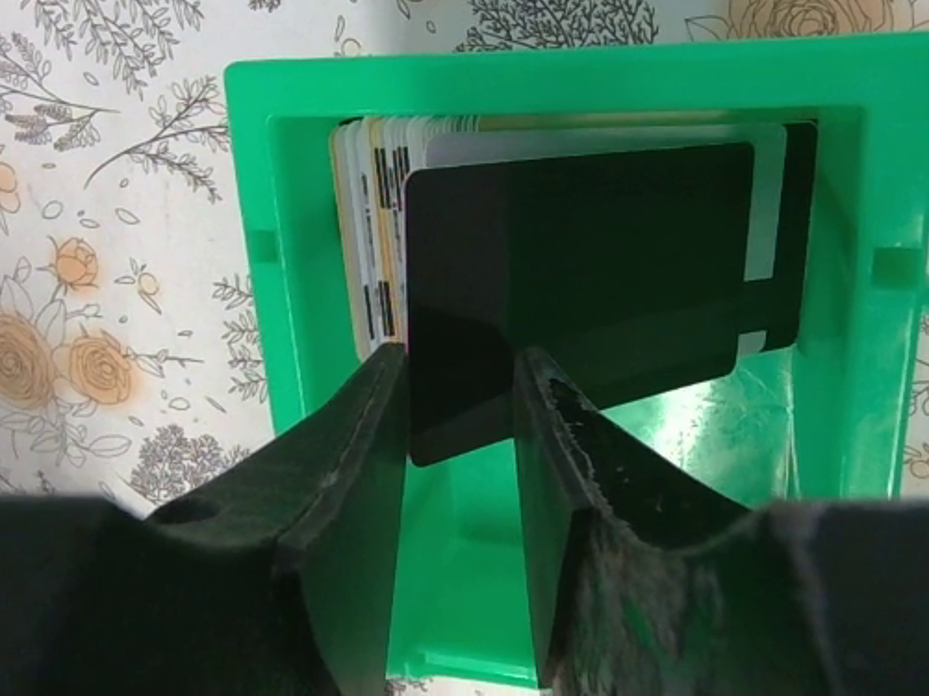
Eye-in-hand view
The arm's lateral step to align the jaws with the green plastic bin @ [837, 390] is 65 millimetres to the right.
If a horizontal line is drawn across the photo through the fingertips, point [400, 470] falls below it.
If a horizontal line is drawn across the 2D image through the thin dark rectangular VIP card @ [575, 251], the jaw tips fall below it.
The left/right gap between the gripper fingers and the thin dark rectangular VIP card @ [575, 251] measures 21 millimetres to the right.
